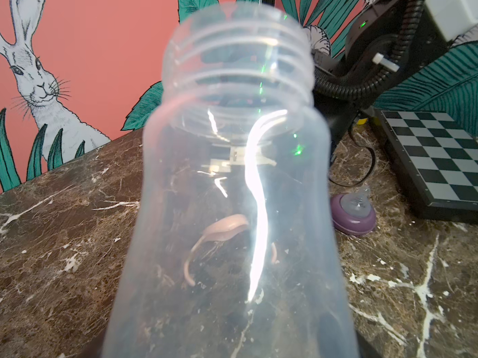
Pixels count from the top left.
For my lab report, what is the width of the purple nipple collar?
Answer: 5.9 centimeters.
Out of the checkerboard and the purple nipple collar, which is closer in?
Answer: The purple nipple collar.
